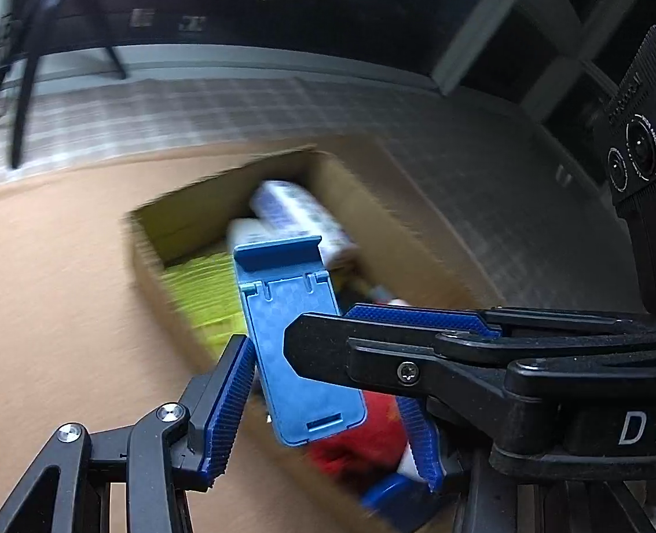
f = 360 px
depth from camera for the spot at (216, 516)
The spot at (216, 516) sits about 15.8 cm away.

what is distance of the spot at (136, 229) to the camera
Looks like 16.6 cm.

For this photo, is the spot at (160, 45) or the spot at (72, 329) closer to the camera?
Closer: the spot at (72, 329)

